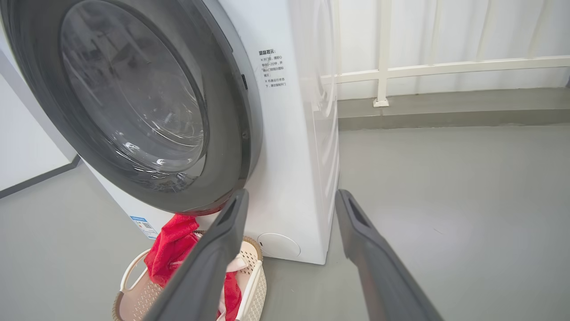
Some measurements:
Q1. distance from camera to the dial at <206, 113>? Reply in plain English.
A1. I can't see the dial here.

Q2. Need depth of the surface at <379, 124> from the camera. Reply in plain English.
A2. Roughly 1125 mm.

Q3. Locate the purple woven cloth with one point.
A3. I can't answer that: there isn't a purple woven cloth in the photo.

Q4. What's farther from the viewpoint: the surface at <458, 59> or the surface at <312, 129>? Reply in plain English.
A4. Looks like the surface at <458, 59>.

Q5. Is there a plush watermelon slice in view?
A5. No

